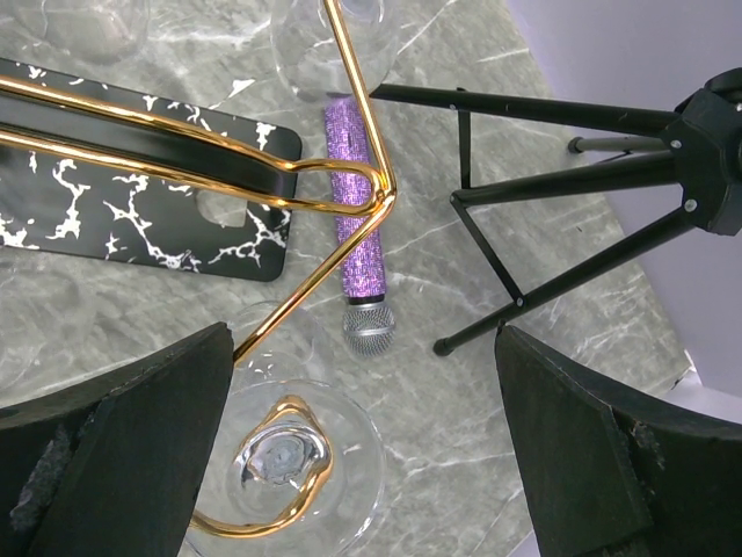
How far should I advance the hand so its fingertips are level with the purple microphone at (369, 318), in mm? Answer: 159 millimeters
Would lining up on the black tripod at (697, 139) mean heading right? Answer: yes
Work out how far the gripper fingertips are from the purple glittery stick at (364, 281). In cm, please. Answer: 27.4 centimeters
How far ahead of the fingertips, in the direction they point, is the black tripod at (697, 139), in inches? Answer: 3.9 inches
